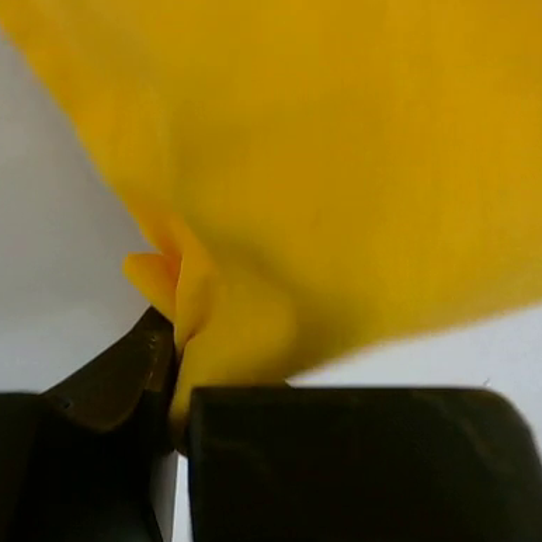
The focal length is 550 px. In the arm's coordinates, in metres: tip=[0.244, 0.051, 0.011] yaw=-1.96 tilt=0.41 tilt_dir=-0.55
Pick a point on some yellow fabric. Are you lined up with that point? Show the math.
Yellow fabric: at (367, 114)
Where the gripper would land: (187, 278)
Error right in the picture ≈ 0.047 m
Error up in the picture ≈ 0.048 m
Picture right, in the arm's axes = (cos(yaw), sin(yaw)) = (cos(-1.96), sin(-1.96)) = (-0.379, -0.925)
Picture up, in the arm's axes = (-sin(yaw), cos(yaw)) = (0.925, -0.379)
Move = error right × picture right + error up × picture up = 0.047 × (-0.379, -0.925) + 0.048 × (0.925, -0.379) = (0.027, -0.062) m
Goal = tip + move = (0.244, 0.051) + (0.027, -0.062) = (0.271, -0.011) m
Distance to move = √(0.027² + (-0.062)²) = 0.068 m
Lined up (within 0.02 m)? 0.068 ≥ 0.02, so no
